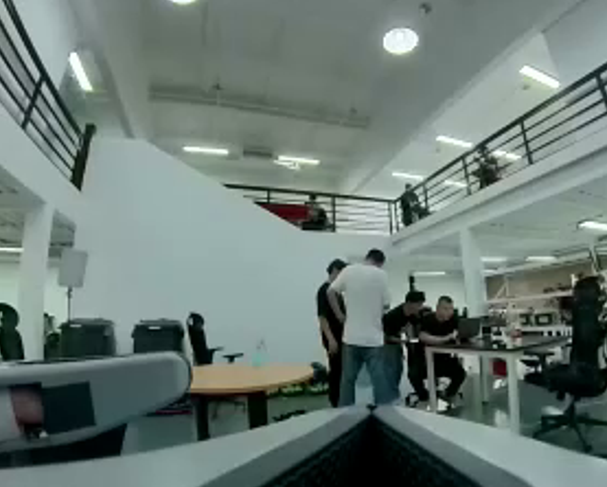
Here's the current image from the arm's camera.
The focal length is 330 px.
- How distant is the point at (456, 12) from the point at (235, 270), in meters? Reply in plain English.
- distance from the point at (235, 270) to the point at (456, 12) is roughly 5.24 metres
- Work out which of the point at (489, 347) and the point at (369, 130) is closer to the camera. Reply in plain English.
- When the point at (489, 347) and the point at (369, 130) are compared by distance to the camera, the closer is the point at (489, 347).
- Let me know the depth of the point at (456, 12). Use meters. Reply in plain English.
- From where the picture was taken, the point at (456, 12) is about 4.27 metres away.
